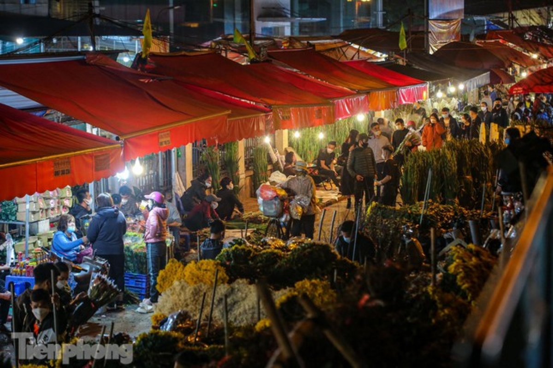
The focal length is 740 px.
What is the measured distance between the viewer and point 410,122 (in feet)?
70.4

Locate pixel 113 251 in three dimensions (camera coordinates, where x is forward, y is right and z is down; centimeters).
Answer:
(1002, -221, 92)

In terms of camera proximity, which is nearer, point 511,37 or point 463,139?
point 463,139

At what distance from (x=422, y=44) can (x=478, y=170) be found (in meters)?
19.4

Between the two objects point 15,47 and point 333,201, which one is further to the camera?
point 15,47

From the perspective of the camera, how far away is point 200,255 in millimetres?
8742

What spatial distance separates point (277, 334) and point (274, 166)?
15612mm

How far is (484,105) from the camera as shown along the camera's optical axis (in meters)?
28.0

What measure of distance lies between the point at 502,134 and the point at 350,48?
8922 mm

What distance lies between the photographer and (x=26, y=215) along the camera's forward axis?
10078mm

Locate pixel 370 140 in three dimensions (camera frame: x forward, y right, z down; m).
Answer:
(16.73, 2.14, -1.00)

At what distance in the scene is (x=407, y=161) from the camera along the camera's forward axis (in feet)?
39.2

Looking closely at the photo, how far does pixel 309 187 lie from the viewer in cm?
1199

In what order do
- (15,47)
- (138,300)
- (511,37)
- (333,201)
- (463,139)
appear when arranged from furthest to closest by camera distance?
(511,37) → (15,47) → (333,201) → (463,139) → (138,300)

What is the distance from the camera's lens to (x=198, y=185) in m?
12.5

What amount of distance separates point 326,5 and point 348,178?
1787 inches

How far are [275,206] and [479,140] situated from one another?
26.1ft

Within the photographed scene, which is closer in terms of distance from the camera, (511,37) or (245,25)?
(511,37)

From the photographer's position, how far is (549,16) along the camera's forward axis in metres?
32.4

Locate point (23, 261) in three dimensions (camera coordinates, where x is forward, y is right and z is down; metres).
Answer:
(9.43, -3.23, 1.00)

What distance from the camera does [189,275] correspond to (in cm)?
658

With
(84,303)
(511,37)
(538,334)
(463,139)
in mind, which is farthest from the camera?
(511,37)

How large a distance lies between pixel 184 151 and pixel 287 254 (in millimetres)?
8510
